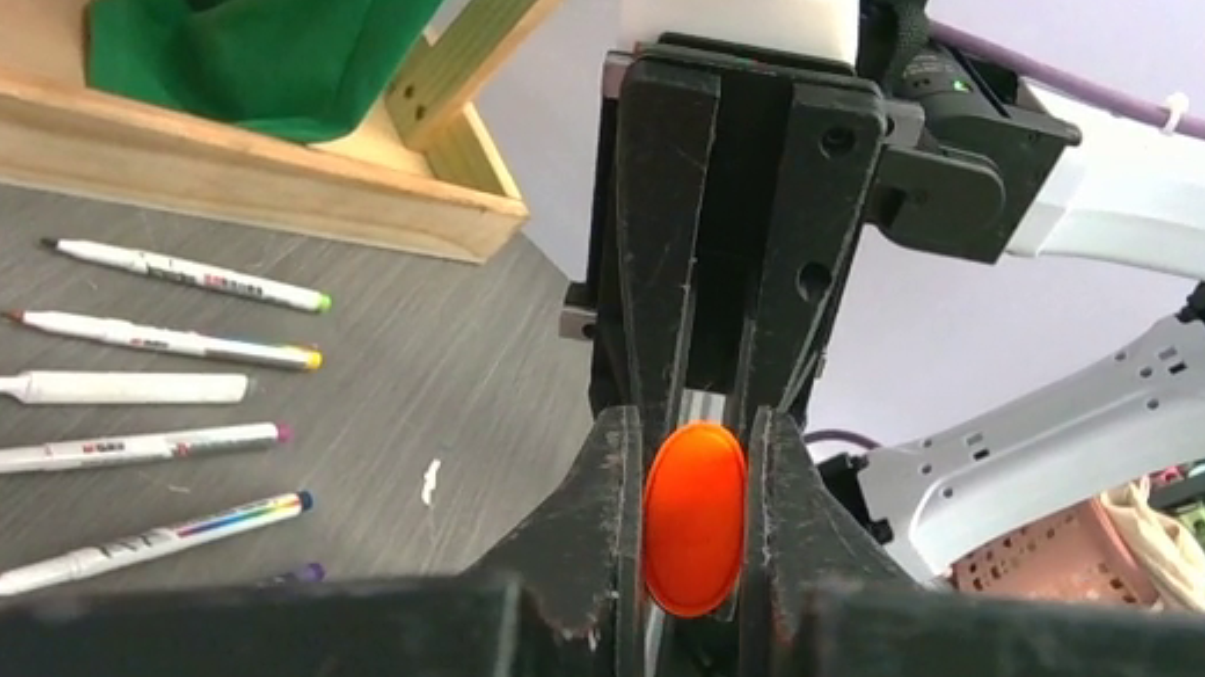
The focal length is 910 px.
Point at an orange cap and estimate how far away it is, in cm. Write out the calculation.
Pixel: (700, 520)
Endpoints: (689, 618), (696, 421)
Size in pixels = sqrt((696 - 689)**2 + (618 - 421)**2) = 197 px
True size ~ 2.7 cm
Depth = focal length * true size / size in pixels = 910 * 2.7 / 197 = 12.5 cm
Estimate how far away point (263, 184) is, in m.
0.468
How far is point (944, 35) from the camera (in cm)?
33.8
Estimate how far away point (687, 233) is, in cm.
21.1
